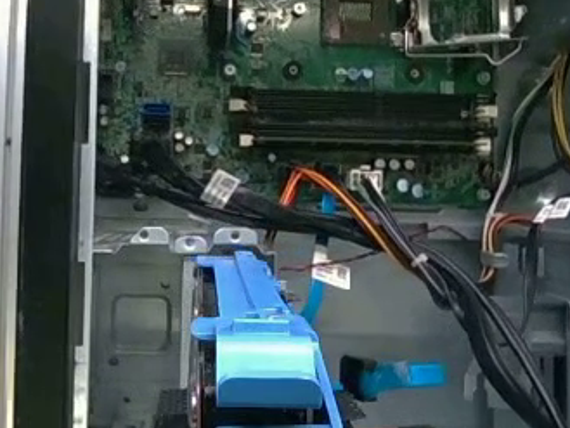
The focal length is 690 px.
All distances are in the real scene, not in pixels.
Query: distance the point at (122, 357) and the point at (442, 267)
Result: 19.5 cm.
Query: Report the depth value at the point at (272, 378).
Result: 12.0 cm.
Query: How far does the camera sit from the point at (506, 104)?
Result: 44.1 cm.
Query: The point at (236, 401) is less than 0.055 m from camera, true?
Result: No.
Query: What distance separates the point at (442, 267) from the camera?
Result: 37.3 cm.
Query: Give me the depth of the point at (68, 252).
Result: 24.9 cm.
